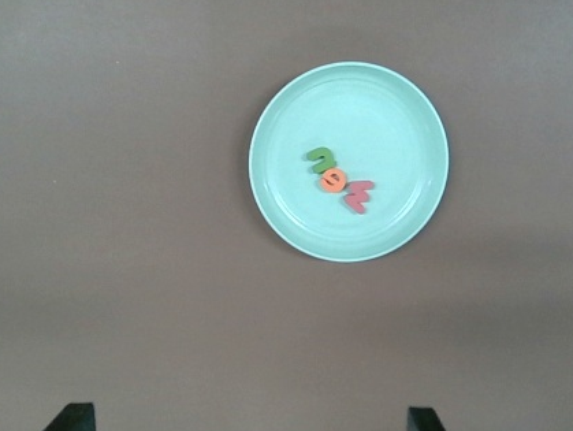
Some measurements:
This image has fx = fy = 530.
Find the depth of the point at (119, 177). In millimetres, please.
556 millimetres.
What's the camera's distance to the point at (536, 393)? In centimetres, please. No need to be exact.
60 centimetres.
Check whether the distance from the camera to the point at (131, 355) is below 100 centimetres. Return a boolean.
True
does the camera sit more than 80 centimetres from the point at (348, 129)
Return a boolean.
False
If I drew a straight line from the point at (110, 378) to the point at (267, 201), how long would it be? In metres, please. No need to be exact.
0.28 metres.
